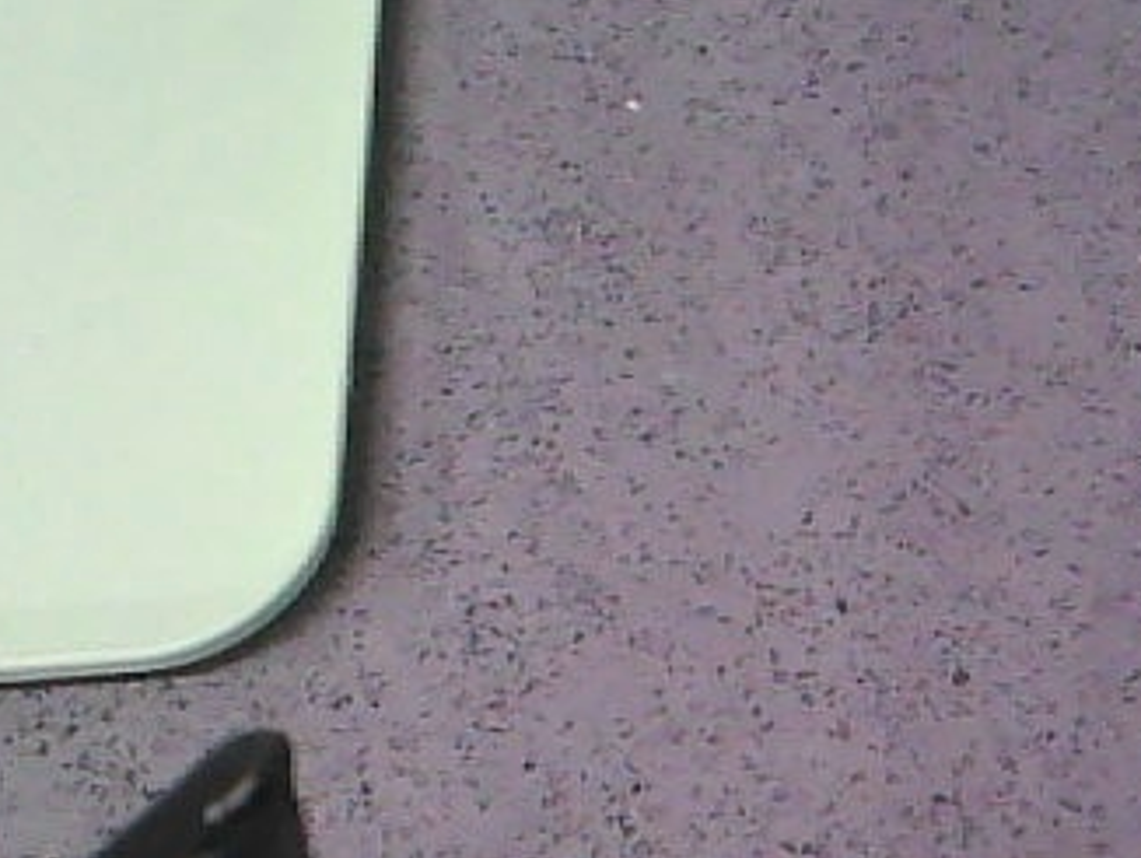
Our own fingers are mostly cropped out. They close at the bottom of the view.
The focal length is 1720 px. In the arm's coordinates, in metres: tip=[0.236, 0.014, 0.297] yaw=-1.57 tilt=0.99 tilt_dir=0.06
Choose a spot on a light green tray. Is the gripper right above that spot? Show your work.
Light green tray: pixel (1, 78)
Going straight down, the gripper lands: below the picture
Offset right in the picture ≈ -0.204 m
Offset up in the picture ≈ 0.272 m
Picture right, in the arm's axes = (cos(yaw), sin(yaw)) = (cos(-1.57), sin(-1.57)) = (0.001, -1.000)
Picture up, in the arm's axes = (-sin(yaw), cos(yaw)) = (1.000, 0.001)
Move = offset right × picture right + offset up × picture up = -0.204 × (0.001, -1.000) + 0.272 × (1.000, 0.001) = (0.272, 0.204) m
Goal = tip + move = (0.236, 0.014) + (0.272, 0.204) = (0.508, 0.218) m
Length of the move = √(0.272² + 0.204²) = 0.340 m
Lined up (within 0.02 m)? 0.340 ≥ 0.02, so no
